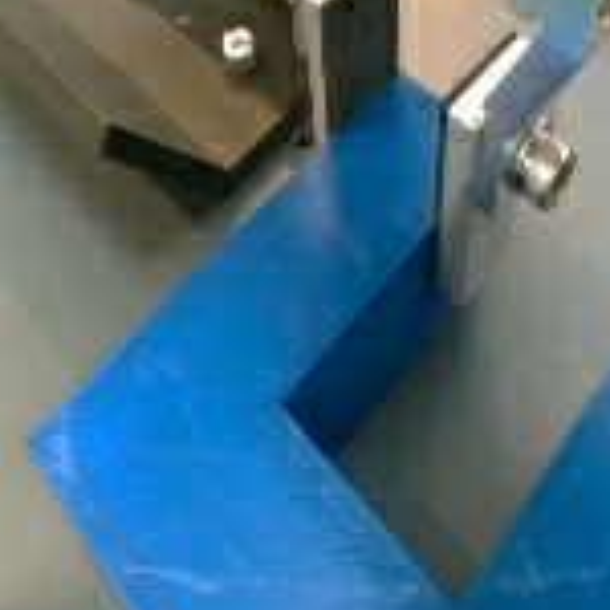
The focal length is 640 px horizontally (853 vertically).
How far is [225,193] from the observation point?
0.180 meters

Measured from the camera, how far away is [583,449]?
102mm

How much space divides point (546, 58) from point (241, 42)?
0.106m

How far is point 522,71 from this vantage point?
0.366 ft

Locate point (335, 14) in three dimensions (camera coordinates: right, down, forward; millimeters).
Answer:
(6, -44, 129)

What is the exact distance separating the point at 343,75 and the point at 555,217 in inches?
2.61

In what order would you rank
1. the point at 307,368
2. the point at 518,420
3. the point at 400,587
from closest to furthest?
the point at 400,587
the point at 307,368
the point at 518,420

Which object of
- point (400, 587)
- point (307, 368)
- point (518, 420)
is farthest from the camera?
point (518, 420)

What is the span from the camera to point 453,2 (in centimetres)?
21.1

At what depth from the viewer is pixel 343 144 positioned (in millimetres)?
142

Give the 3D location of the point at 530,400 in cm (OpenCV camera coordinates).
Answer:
(5.2, 1.7, 14.1)

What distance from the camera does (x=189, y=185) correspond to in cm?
18.6

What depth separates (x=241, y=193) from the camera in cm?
18.2

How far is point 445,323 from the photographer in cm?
15.4

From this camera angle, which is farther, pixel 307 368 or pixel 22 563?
pixel 22 563

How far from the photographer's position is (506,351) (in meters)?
0.148

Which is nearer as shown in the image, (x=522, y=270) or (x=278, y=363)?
(x=278, y=363)

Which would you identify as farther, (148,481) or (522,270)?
(522,270)

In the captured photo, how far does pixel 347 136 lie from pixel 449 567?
74 millimetres

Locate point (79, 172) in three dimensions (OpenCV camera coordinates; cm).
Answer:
(-6.5, -2.9, 19.3)

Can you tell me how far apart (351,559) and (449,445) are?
0.156 ft

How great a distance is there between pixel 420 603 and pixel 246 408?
4.0 cm

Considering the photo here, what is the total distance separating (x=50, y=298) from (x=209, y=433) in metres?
0.079
